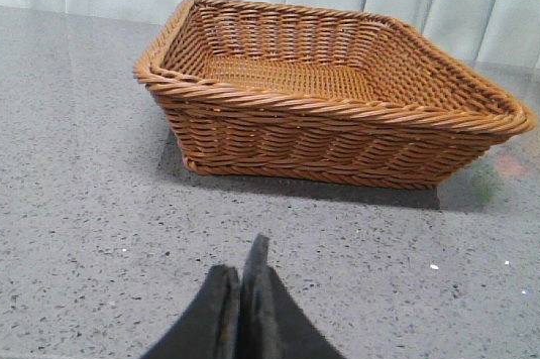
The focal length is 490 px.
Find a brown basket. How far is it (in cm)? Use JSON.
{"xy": [229, 95], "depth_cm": 26.5}
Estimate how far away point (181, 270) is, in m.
0.233
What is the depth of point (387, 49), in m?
0.526
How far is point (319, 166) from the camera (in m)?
0.316
